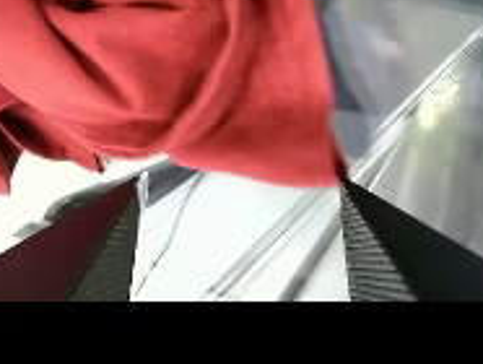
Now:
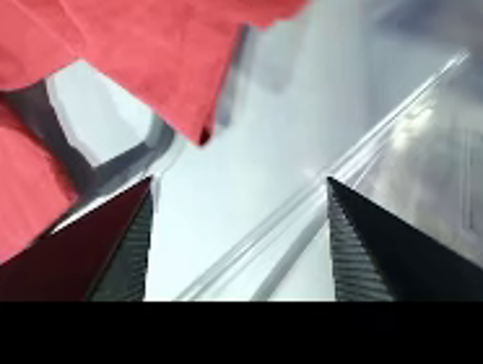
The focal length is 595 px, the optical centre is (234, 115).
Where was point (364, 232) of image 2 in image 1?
on the gripper
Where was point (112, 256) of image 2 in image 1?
on the gripper
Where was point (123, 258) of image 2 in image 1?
on the gripper
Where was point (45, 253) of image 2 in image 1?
on the gripper
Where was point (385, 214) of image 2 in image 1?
on the gripper
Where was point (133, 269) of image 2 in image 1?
on the gripper
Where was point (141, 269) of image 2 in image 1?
on the gripper
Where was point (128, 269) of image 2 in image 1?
on the gripper
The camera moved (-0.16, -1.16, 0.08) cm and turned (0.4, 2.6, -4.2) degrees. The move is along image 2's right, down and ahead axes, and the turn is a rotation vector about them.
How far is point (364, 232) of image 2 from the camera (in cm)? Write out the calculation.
Match in image 1: it moves with the camera, so can't triangulate
Estimated depth ≈ 15.5 cm
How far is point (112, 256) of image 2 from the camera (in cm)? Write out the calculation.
Match in image 1: it moves with the camera, so can't triangulate
Estimated depth ≈ 14.8 cm
